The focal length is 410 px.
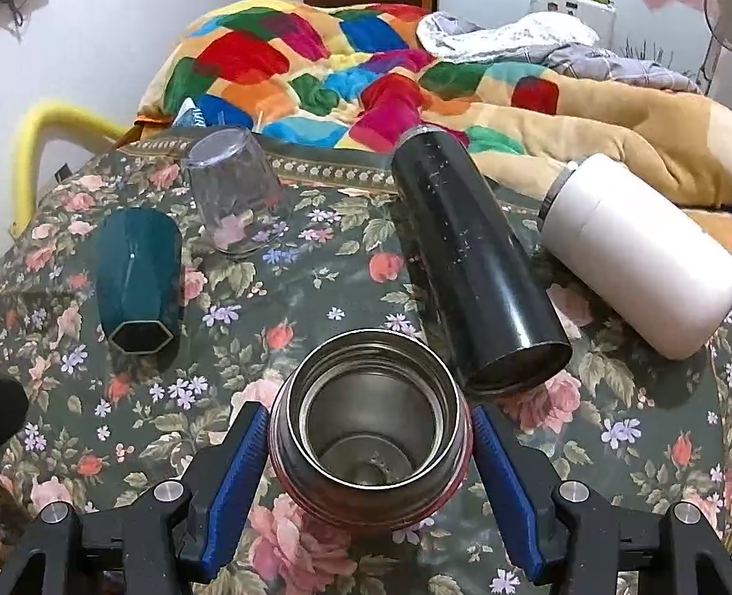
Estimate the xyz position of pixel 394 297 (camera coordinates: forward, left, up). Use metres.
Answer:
(0.267, -0.019, 0.000)

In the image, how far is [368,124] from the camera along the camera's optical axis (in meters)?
0.521

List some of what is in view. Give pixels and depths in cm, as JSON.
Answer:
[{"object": "red steel-lined cup", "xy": [372, 442], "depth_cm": 11.4}, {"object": "white flask", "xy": [644, 257], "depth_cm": 19.6}, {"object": "black flask", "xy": [478, 270], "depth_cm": 20.5}]

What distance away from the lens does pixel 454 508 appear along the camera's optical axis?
0.186 meters

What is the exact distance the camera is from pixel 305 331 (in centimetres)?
25.8

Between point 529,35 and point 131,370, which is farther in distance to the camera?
point 529,35

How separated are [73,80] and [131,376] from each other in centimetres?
134.5

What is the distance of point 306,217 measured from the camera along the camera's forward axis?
0.321 metres

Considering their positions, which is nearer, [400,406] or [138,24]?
[400,406]

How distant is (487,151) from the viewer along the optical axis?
1.662ft

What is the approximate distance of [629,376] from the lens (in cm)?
21.9

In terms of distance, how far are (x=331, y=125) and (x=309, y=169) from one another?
0.135 meters

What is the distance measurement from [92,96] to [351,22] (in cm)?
97.0

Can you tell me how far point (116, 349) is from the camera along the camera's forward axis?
0.261 meters

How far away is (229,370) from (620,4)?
6.983 feet

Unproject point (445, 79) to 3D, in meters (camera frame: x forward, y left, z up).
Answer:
(0.653, -0.143, 0.393)

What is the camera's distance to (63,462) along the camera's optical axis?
204 mm

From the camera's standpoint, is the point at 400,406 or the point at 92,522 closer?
the point at 92,522
